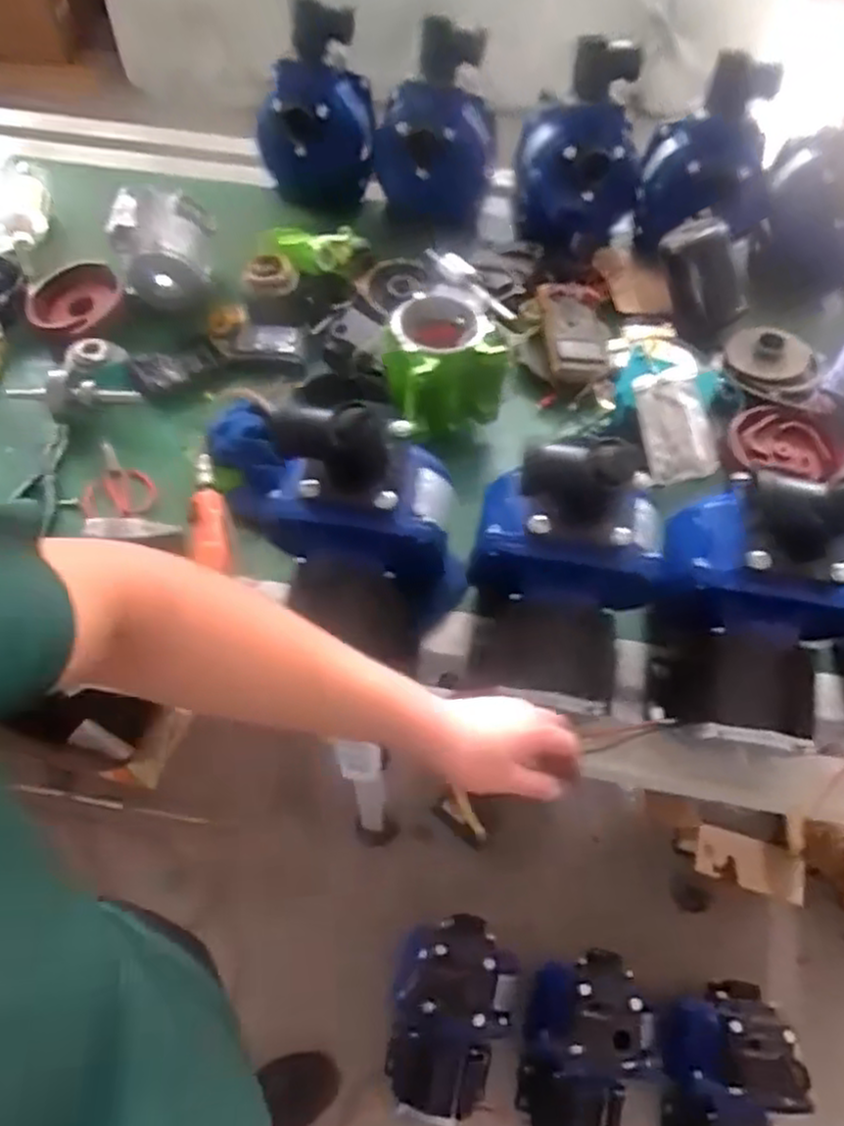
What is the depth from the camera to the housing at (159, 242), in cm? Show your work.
Edges: (160, 189), (160, 312)
True size across the view: about 20.7 cm
Apparent size = 312 - 189 = 123 px
Focal length: about 750 px
Distance = focal length * true size / apparent size = 750 * 20.7 / 123 = 126.2 cm
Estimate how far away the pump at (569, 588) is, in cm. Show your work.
Edges: (564, 444), (564, 710)
True size across the view: about 28.7 cm
Apparent size = 710 - 444 = 266 px
Distance = focal length * true size / apparent size = 750 * 28.7 / 266 = 80.9 cm
